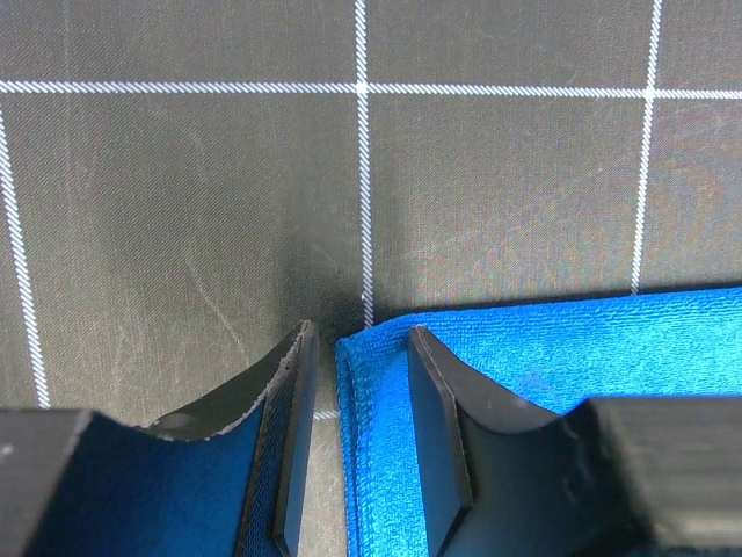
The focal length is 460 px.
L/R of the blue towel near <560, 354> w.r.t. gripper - Right
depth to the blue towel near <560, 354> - 0.16 m
